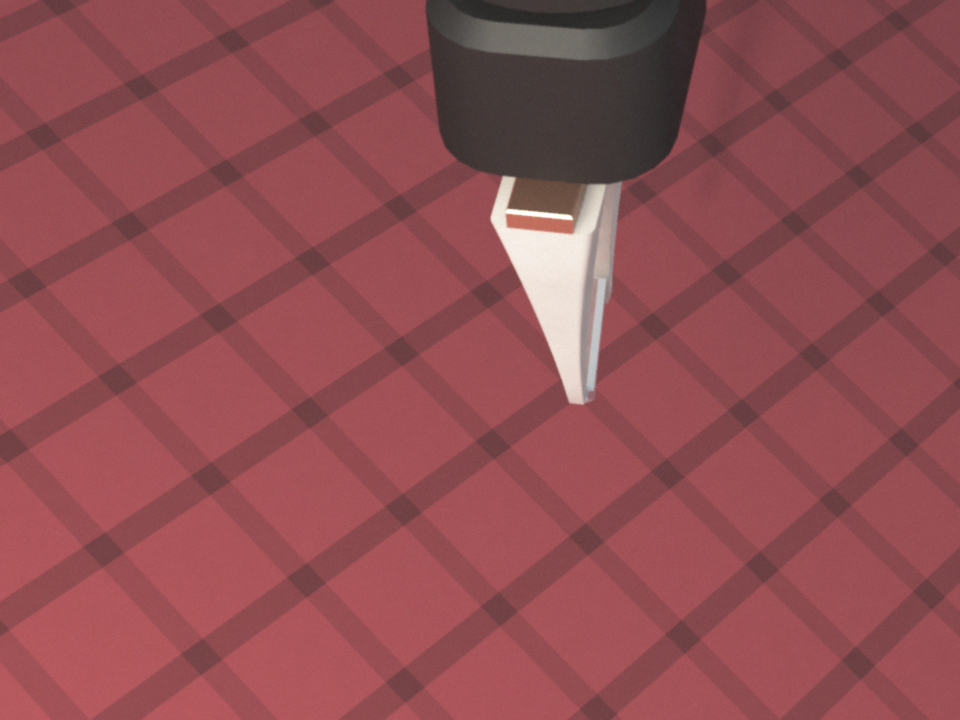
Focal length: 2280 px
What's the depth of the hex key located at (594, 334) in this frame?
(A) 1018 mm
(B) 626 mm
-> (B) 626 mm
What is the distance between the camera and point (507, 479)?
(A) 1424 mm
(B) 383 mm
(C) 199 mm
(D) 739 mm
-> (D) 739 mm
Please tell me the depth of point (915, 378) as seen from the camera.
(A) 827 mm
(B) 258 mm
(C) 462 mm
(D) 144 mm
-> (A) 827 mm
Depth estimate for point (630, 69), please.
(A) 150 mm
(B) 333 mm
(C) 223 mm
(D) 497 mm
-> (D) 497 mm
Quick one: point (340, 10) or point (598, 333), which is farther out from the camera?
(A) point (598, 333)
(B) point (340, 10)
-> (B) point (340, 10)
